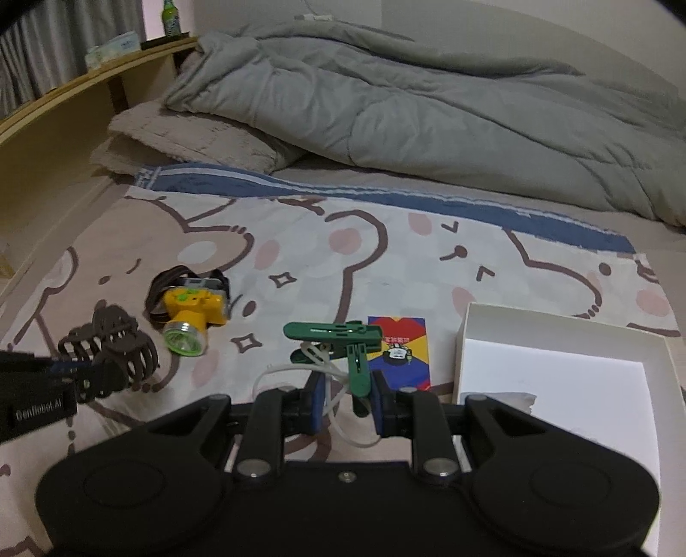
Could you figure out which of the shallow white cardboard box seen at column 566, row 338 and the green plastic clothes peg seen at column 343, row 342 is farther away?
the shallow white cardboard box

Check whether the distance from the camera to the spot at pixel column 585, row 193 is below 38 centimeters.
no

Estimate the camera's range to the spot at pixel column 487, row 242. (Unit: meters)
0.39 meters

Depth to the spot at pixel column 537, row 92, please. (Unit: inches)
22 inches

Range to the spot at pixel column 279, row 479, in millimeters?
53 millimeters

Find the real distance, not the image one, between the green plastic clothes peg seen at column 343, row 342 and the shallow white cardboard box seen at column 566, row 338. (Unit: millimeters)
266 millimeters

